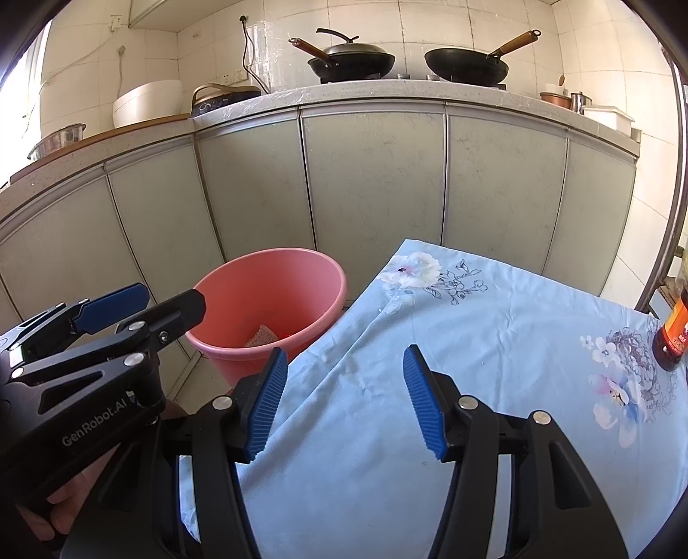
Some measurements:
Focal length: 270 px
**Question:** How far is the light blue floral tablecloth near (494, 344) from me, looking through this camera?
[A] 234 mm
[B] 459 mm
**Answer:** [A]

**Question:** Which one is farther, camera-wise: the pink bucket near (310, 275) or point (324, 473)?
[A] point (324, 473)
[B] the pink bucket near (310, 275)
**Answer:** [B]

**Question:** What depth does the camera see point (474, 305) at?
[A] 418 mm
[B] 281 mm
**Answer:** [B]

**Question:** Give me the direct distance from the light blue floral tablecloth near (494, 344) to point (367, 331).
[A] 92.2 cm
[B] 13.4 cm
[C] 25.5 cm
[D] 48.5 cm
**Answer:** [B]

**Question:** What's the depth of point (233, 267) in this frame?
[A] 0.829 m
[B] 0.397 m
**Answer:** [B]

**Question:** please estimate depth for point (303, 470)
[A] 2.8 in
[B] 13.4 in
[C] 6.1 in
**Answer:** [C]

